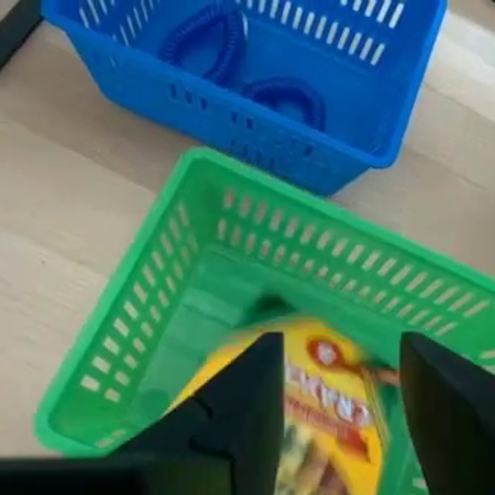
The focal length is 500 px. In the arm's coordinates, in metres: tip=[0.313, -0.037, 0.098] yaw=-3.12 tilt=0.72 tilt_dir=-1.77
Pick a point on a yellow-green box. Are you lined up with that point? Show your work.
Yellow-green box: pixel (327, 410)
Going straight down, the gripper lands at: (294, 387)
Error right in the image ≈ 0.011 m
Error up in the image ≈ -0.008 m
Image right, in the arm's axes = (cos(yaw), sin(yaw)) = (cos(-3.12), sin(-3.12)) = (-1.000, -0.022)
Image up, in the arm's axes = (-sin(yaw), cos(yaw)) = (0.022, -1.000)
Move = error right × image right + error up × image up = 0.011 × (-1.000, -0.022) + (-0.008) × (0.022, -1.000) = (-0.011, 0.008) m
Goal = tip + move = (0.313, -0.037) + (-0.011, 0.008) = (0.302, -0.029) m
Length of the move = √((-0.011)² + 0.008²) = 0.014 m
Lined up (within 0.02 m)? 0.014 < 0.02, so yes
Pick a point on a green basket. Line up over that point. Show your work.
Green basket: pixel (198, 260)
Going straight down, the gripper lands at: (294, 387)
Error right in the image ≈ -0.039 m
Error up in the image ≈ 0.060 m
Image right, in the arm's axes = (cos(yaw), sin(yaw)) = (cos(-3.12), sin(-3.12)) = (-1.000, -0.022)
Image up, in the arm's axes = (-sin(yaw), cos(yaw)) = (0.022, -1.000)
Move = error right × image right + error up × image up = -0.039 × (-1.000, -0.022) + 0.060 × (0.022, -1.000) = (0.040, -0.059) m
Goal = tip + move = (0.313, -0.037) + (0.040, -0.059) = (0.353, -0.096) m
Length of the move = √(0.040² + (-0.059)²) = 0.071 m
Lined up already (within 0.02 m)? 0.071 ≥ 0.02, so no
